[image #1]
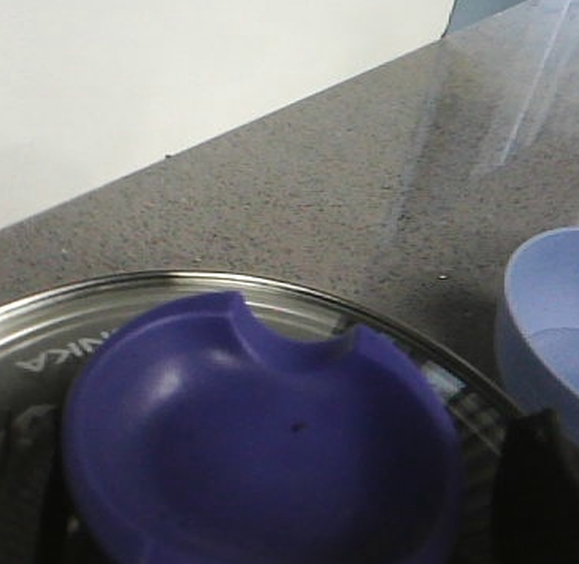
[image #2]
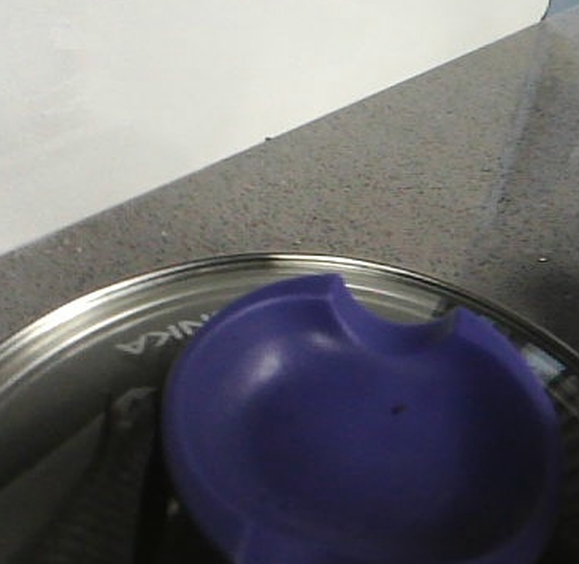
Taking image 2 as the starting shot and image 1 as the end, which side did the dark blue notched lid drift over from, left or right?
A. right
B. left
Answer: A
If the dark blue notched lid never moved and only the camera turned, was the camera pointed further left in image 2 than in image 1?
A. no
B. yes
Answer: B
